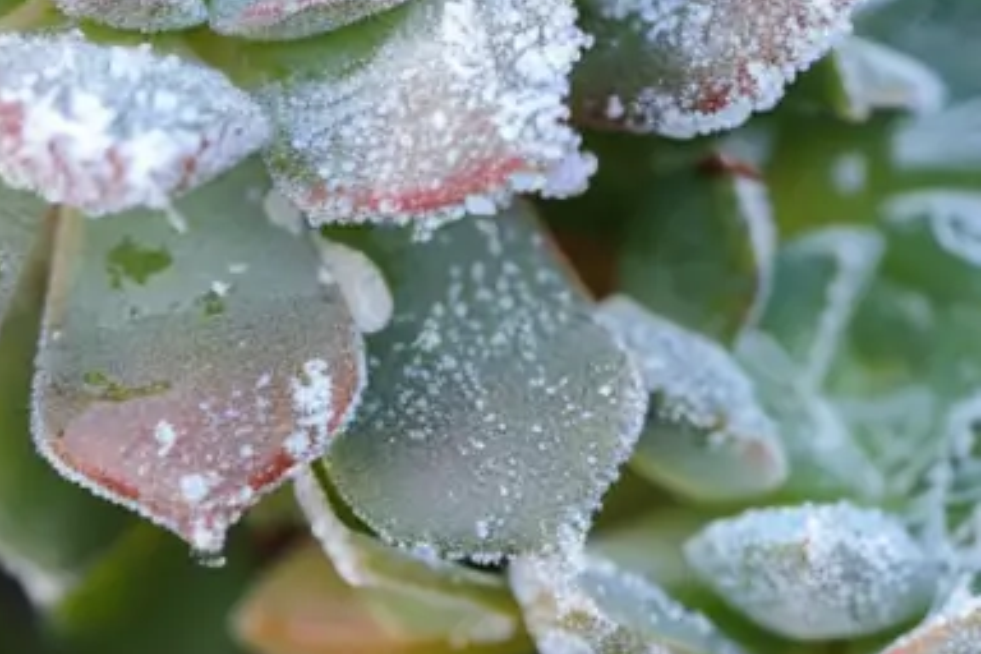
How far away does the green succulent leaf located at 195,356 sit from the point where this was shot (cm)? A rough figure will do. 23
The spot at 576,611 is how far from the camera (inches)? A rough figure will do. 9
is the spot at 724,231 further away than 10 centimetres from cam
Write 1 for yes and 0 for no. 1
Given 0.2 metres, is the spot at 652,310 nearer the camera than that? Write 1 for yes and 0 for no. 0
